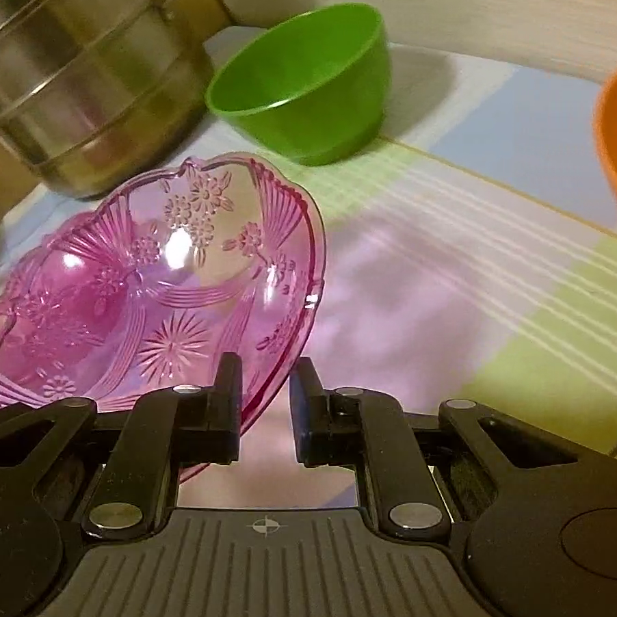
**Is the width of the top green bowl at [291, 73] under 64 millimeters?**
No.

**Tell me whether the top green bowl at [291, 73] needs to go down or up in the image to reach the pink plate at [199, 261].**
down

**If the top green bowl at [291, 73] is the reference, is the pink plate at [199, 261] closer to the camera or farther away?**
closer

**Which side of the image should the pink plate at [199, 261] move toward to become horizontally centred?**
right

